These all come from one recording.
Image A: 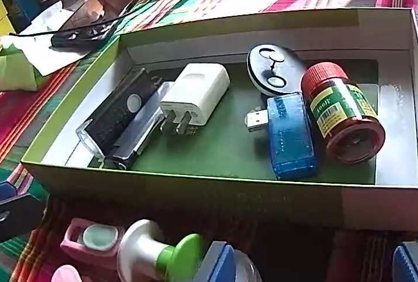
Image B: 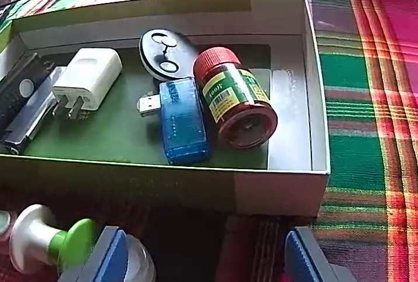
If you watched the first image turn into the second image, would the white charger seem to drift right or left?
Left
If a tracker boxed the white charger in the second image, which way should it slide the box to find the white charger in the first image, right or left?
Right
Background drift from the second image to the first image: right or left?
Right
